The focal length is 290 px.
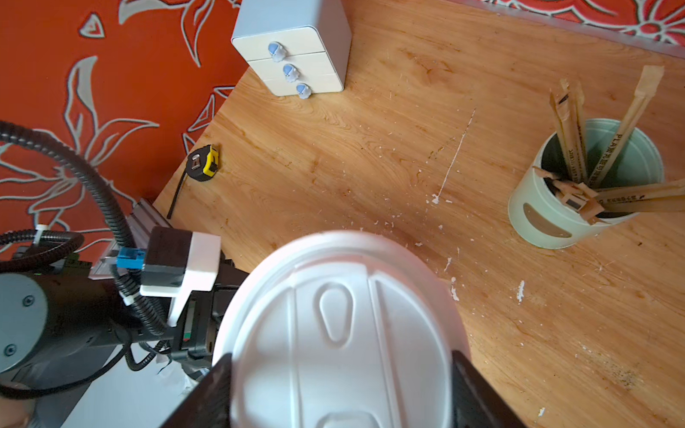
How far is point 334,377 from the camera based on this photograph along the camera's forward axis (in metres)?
0.09

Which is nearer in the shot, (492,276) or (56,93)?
(492,276)

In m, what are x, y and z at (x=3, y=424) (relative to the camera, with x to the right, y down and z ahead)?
(-0.673, 0.390, 0.589)

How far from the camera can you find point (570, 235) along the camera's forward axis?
34.3 centimetres

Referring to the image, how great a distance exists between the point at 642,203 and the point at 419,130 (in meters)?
0.33

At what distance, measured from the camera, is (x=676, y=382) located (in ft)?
1.14

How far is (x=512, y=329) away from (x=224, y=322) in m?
0.44

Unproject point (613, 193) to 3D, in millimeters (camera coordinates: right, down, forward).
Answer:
(278, -19, 293)

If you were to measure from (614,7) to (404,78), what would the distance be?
0.34 metres

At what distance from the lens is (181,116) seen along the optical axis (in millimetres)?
711

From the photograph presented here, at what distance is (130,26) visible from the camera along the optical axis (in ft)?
1.80

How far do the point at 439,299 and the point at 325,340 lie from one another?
0.04 meters

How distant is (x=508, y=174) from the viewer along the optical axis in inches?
18.27

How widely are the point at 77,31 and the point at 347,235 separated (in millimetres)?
682

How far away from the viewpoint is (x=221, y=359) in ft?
0.29

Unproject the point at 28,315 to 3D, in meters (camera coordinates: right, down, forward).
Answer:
(-0.198, 0.060, 0.185)

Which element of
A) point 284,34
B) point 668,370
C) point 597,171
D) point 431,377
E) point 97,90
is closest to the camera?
point 431,377

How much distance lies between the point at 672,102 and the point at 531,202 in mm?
299

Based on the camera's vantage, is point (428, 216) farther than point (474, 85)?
No

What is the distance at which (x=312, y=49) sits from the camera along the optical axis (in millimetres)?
512

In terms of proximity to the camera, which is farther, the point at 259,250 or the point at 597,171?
the point at 259,250

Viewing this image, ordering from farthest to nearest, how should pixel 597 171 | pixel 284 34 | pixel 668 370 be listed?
pixel 284 34
pixel 668 370
pixel 597 171

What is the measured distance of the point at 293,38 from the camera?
0.49 metres
